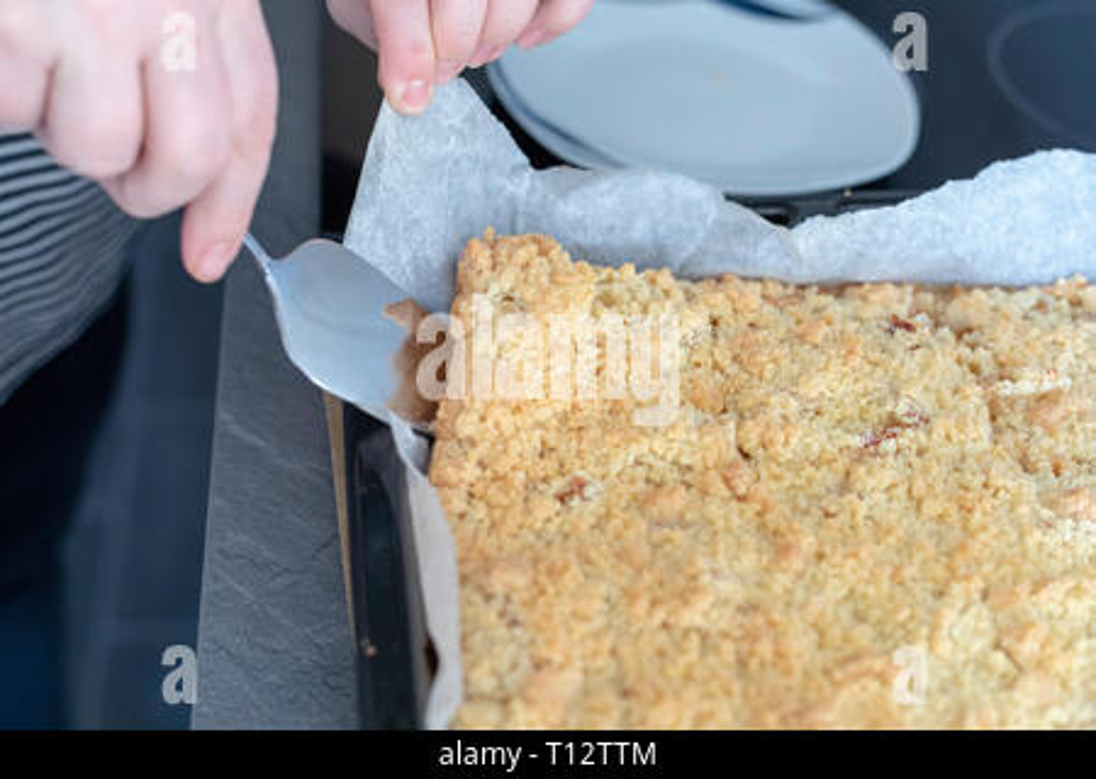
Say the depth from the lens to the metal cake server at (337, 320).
62.3 centimeters.
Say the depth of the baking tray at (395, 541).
58.8 centimeters.
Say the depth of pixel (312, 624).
62.7 centimeters.
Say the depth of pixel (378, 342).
62.7 centimeters.
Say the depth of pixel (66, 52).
47.8 centimeters.
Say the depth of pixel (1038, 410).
64.7 centimeters.
